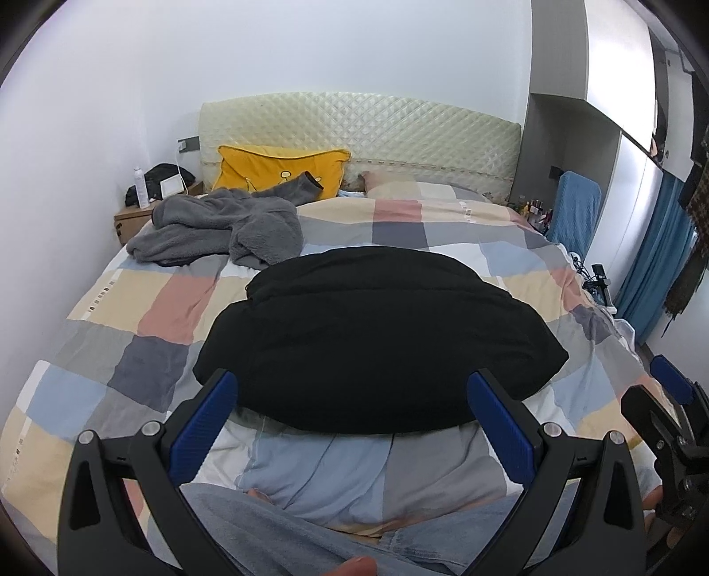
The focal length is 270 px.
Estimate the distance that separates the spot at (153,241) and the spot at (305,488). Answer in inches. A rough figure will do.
32 in

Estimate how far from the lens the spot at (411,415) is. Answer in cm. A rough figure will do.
32 cm

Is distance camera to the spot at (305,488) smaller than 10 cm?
no

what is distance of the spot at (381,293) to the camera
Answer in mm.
374 mm

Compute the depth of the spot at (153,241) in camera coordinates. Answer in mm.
679 mm

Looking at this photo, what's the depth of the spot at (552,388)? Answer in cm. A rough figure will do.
40 cm

